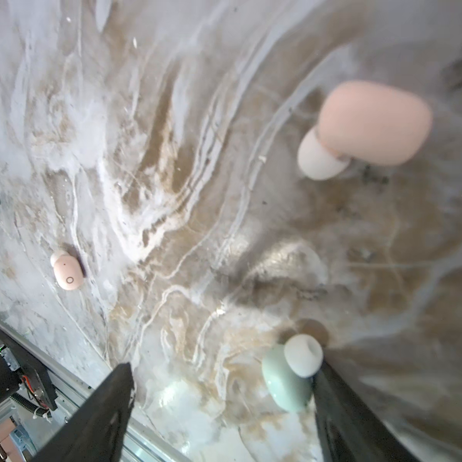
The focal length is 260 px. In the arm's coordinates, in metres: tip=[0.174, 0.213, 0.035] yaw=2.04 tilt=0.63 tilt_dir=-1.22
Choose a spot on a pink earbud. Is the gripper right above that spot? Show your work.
Pink earbud: pixel (373, 127)
Where the gripper would land: (249, 338)
Gap right in the picture ≈ 0.032 m
Gap up in the picture ≈ 0.081 m
Picture right, in the arm's axes = (cos(yaw), sin(yaw)) = (cos(2.04), sin(2.04)) = (-0.452, 0.892)
Picture up, in the arm's axes = (-sin(yaw), cos(yaw)) = (-0.892, -0.452)
Move = gap right × picture right + gap up × picture up = 0.032 × (-0.452, 0.892) + 0.081 × (-0.892, -0.452) = (-0.087, -0.008) m
New position = tip + move = (0.174, 0.213) + (-0.087, -0.008) = (0.087, 0.205) m
Distance to move = √((-0.087)² + (-0.008)²) = 0.087 m
Lined up (within 0.02 m)? 0.087 ≥ 0.02, so no
